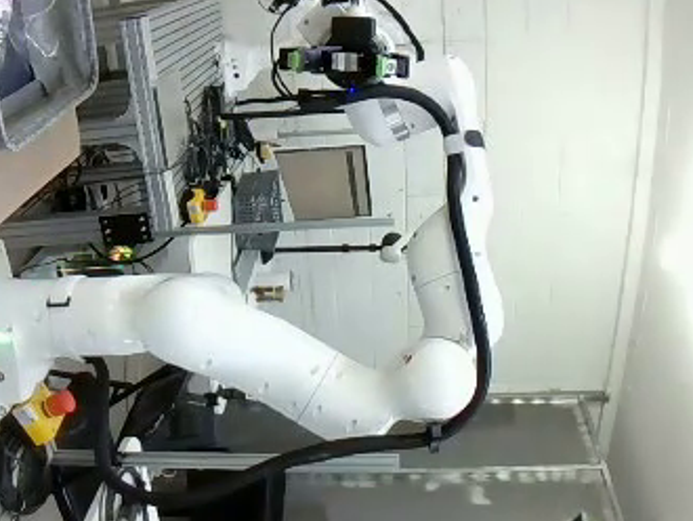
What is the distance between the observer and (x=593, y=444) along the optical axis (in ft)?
12.873

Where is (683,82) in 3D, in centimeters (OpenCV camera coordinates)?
(141.8, -77.2, 296.0)

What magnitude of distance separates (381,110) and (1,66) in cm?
50.0

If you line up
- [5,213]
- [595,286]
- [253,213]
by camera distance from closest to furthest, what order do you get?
[5,213] < [253,213] < [595,286]

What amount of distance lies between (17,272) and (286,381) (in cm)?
197.5

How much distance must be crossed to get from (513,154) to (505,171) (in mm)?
91

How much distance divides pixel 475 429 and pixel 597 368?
0.748 meters

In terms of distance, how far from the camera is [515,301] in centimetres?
385.0

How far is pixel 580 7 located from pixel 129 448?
281.0cm

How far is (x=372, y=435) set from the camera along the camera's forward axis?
3.091ft

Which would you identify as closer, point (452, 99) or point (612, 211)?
point (452, 99)

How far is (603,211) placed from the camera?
359.0cm

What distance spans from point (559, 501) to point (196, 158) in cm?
248.7

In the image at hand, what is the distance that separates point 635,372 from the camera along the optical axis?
3.606m

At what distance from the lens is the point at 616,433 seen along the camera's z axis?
12.611 feet

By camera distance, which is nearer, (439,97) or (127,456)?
(439,97)

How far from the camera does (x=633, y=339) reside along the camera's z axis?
367.0cm

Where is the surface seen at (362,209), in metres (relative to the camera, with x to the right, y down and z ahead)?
(0.060, -0.192, 2.828)

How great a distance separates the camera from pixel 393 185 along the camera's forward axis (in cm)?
351.8

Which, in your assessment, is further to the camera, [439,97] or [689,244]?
[689,244]

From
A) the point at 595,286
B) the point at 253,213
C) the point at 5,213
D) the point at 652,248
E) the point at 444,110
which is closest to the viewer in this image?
the point at 5,213

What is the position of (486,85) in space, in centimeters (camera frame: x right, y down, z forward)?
(64.4, -81.3, 342.7)

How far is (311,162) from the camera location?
9.136ft
